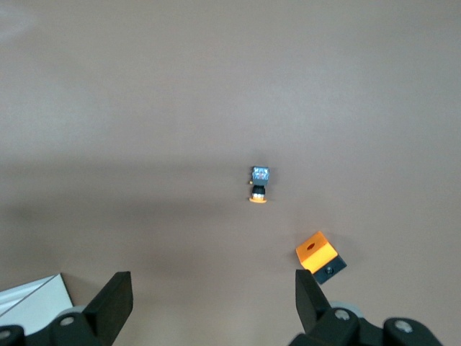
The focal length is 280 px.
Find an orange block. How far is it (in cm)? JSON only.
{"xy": [315, 252], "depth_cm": 57.2}
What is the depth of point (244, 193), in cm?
63.7
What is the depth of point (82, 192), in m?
0.663
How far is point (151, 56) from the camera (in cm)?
60.5
